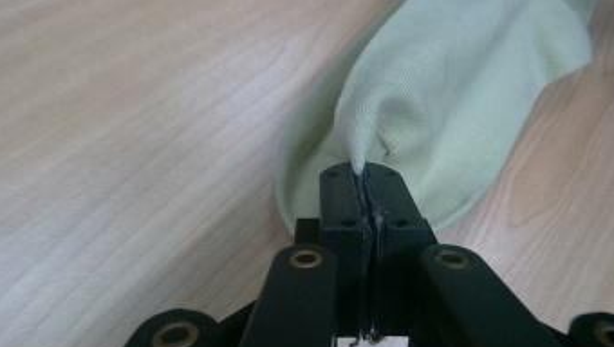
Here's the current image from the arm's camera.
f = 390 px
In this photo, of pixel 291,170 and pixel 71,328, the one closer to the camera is pixel 71,328.
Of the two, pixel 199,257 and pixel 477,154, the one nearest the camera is pixel 199,257.
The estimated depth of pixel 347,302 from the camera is 81 millimeters.
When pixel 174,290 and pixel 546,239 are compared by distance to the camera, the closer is pixel 174,290.
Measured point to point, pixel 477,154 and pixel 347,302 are 112 millimeters apart.
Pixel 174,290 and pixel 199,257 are 14 millimeters apart.
